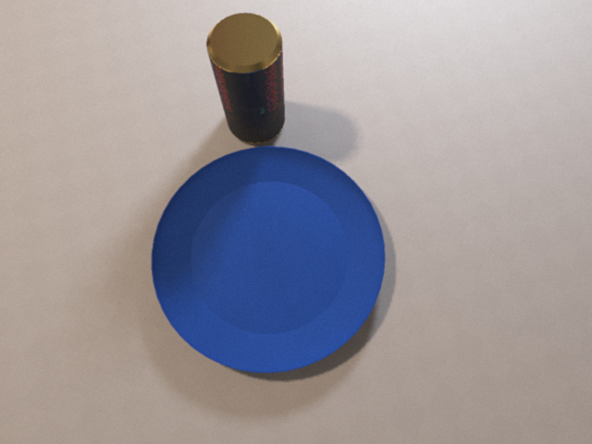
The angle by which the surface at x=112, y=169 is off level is 0 deg.
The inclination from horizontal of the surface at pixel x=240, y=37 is 0 deg.
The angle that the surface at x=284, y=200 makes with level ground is 0 deg.
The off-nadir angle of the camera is 20 deg.
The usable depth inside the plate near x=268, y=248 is 1.6cm.
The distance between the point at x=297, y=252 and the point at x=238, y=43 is 20.0cm.
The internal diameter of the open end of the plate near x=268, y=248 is 22.3cm.
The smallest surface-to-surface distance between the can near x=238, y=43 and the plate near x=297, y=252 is 1.4cm.
